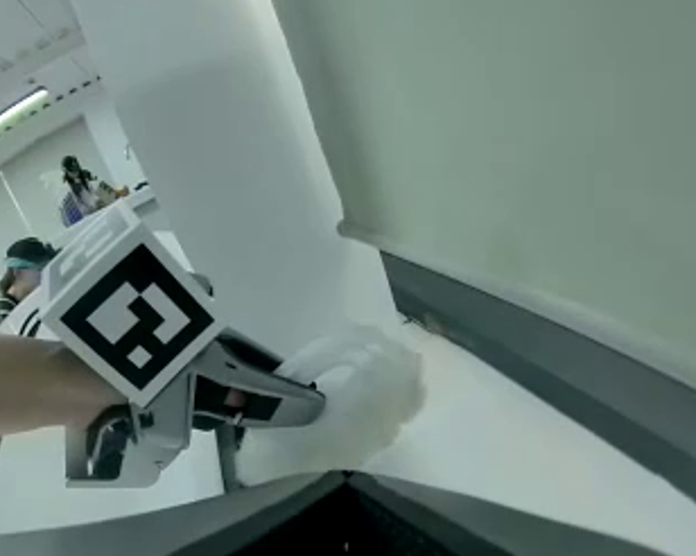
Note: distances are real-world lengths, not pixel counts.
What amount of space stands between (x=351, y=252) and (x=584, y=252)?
0.279m

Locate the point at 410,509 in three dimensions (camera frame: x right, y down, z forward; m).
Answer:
(0.016, 0.058, 0.074)

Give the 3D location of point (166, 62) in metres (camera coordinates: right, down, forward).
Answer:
(-0.163, -0.200, 0.266)

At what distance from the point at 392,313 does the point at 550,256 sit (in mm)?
300

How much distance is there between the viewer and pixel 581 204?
0.434 ft

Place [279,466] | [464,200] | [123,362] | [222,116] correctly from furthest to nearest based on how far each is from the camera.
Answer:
[222,116], [279,466], [464,200], [123,362]

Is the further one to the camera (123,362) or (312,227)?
(312,227)

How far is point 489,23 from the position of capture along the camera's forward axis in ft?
0.419

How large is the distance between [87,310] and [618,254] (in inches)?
9.09

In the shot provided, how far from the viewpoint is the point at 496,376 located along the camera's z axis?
1.277 feet

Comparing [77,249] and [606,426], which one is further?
[606,426]

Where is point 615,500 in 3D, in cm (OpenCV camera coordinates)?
(23.7, 18.9, 21.6)

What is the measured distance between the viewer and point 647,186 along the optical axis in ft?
0.335

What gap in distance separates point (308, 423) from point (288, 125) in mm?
278

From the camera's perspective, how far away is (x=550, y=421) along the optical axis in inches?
12.24

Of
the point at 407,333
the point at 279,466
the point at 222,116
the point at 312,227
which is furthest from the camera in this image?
the point at 407,333

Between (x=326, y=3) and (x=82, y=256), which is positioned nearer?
(x=82, y=256)

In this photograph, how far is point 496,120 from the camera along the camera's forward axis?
153 millimetres

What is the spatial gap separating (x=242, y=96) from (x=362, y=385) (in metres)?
0.284

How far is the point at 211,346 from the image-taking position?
0.606 ft

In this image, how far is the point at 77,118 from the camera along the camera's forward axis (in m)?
4.046

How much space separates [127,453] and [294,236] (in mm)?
257

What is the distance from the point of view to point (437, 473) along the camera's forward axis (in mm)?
311
